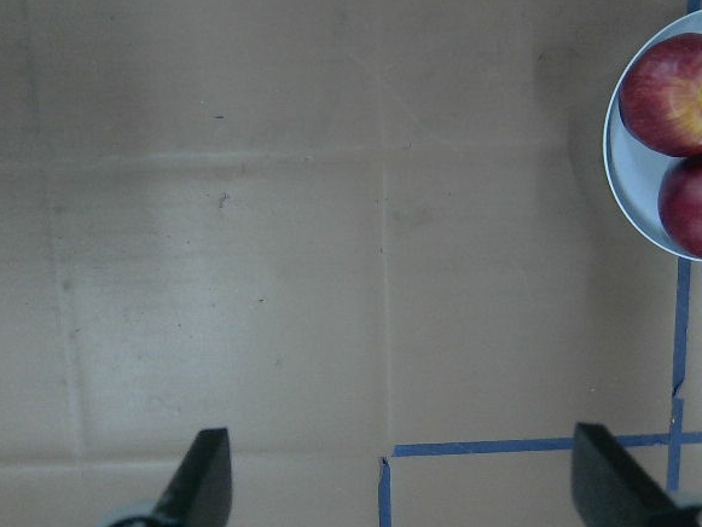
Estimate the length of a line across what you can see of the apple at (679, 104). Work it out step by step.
Real span ≈ 7.7 cm
Endpoints: (679, 35), (679, 156)
Span in pixels = 156 - 35 = 121 px
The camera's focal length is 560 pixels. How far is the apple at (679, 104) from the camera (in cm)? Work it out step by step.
Depth = focal length × real span / span in pixels = 560 × 7.7 / 121 = 35.6 cm
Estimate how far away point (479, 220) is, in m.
0.424
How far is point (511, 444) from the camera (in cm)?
44.8
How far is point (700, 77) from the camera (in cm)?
34.4
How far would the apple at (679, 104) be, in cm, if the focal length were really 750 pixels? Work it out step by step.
Depth = focal length × real span / span in pixels = 750 × 7.7 / 121 = 47.7 cm
